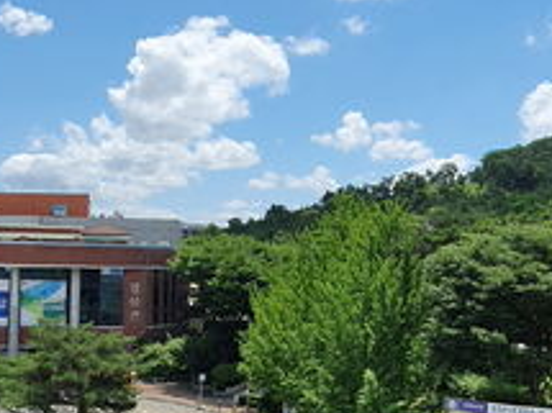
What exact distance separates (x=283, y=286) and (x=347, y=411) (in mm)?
11510

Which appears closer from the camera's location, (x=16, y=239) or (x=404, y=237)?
(x=404, y=237)

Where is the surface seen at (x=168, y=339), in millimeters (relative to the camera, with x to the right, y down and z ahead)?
(-6998, 8670, 64508)

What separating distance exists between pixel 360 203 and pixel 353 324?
14.2m

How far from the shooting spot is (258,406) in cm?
4392

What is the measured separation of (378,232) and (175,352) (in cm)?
2360

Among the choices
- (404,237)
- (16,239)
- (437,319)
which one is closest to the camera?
(437,319)

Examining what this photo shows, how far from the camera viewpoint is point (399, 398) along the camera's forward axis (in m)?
29.7

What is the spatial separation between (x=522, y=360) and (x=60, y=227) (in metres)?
47.2

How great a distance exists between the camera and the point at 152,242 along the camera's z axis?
72834 mm

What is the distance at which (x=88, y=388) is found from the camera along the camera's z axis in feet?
123

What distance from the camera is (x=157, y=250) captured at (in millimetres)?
65343

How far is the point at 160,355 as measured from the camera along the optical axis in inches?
2164

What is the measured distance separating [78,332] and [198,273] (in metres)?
22.3

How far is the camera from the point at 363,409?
29.5 m

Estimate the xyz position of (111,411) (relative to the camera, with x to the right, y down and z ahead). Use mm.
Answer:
(-6443, 8057, 39007)

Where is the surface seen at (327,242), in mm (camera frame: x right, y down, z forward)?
(2171, 1544, 42338)

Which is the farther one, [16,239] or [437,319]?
[16,239]

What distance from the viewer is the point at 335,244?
4109 cm

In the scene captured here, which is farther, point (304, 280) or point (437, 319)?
point (304, 280)

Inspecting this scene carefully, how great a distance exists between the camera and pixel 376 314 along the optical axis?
3068 cm

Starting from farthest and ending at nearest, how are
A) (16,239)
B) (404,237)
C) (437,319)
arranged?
(16,239)
(404,237)
(437,319)

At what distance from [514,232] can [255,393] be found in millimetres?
17836
